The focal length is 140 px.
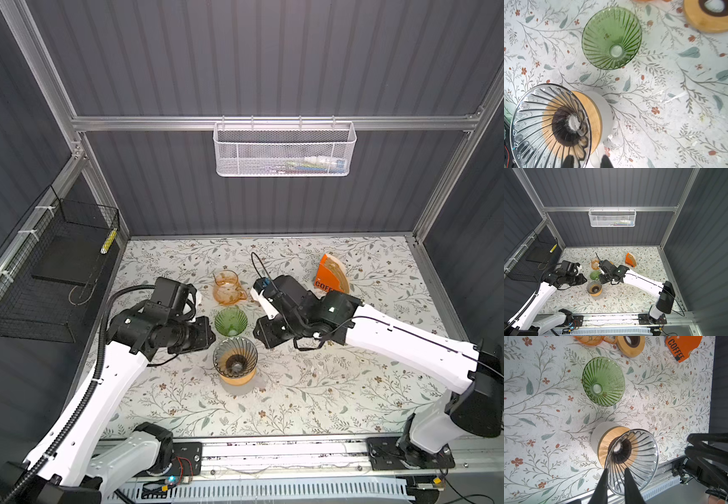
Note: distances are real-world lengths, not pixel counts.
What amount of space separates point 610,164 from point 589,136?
0.066 meters

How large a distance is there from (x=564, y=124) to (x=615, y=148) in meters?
0.130

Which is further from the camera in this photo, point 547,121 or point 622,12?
point 622,12

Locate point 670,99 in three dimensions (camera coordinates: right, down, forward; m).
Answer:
(0.095, 0.026, 0.283)

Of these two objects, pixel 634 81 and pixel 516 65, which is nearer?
pixel 634 81

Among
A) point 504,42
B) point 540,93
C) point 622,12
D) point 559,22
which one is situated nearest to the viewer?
point 540,93

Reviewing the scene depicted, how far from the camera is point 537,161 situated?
164mm

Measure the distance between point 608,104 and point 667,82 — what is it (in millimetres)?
117

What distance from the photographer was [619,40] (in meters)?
0.289

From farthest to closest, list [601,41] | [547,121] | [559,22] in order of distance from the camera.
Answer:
[559,22]
[601,41]
[547,121]

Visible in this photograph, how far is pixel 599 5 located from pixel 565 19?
3.49 inches

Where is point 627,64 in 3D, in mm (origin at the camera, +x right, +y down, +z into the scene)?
(21, -37, 299)

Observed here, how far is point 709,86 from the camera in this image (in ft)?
0.907

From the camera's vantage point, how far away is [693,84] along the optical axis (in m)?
0.280

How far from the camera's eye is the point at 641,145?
0.283 meters

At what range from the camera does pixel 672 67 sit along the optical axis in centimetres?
28.7

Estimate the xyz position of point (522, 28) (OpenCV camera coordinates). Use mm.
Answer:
(-261, -145, 347)

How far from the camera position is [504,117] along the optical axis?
33.4cm

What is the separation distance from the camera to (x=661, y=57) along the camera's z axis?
29.1 cm

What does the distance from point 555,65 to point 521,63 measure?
0.108 metres

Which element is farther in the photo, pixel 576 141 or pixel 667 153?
pixel 667 153

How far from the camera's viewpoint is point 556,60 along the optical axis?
0.324 meters

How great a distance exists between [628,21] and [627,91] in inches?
4.86
